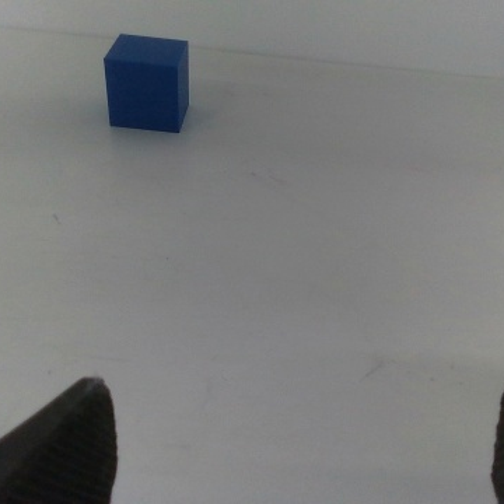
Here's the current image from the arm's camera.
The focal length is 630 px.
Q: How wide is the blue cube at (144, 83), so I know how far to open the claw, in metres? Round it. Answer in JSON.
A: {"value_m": 0.06}
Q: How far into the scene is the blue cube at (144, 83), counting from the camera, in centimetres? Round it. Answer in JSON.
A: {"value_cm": 45}
